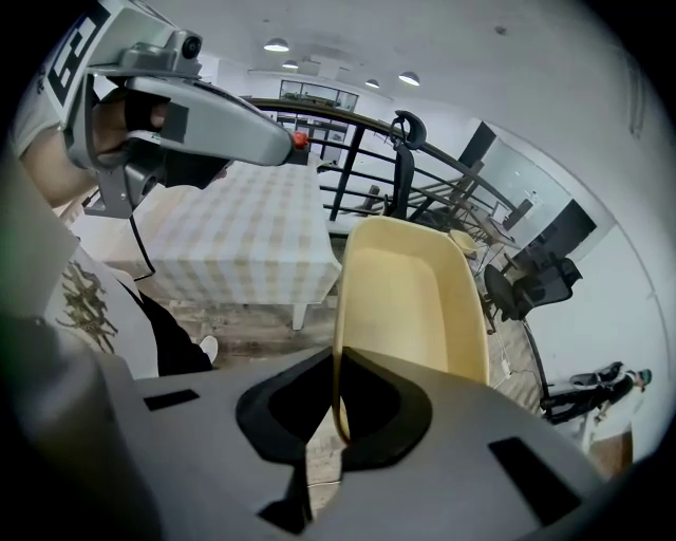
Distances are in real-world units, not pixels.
Operator: What distance separates the spot at pixel 245,190 from the spot at pixel 426,202? No need to be exact.
Robot: 1194 mm
Operator: For the spot at pixel 426,202 and the spot at pixel 245,190, whose distance to the camera is larger?
Robot: The spot at pixel 426,202
Operator: The spot at pixel 284,342 — depth? No need to be exact.
Robot: 903 mm
Operator: What's the distance from my viewpoint to the spot at pixel 242,333? No need to be exact.
Robot: 856 mm
Operator: distance camera the spot at pixel 317,318
No need to be exact.
Robot: 1049 mm
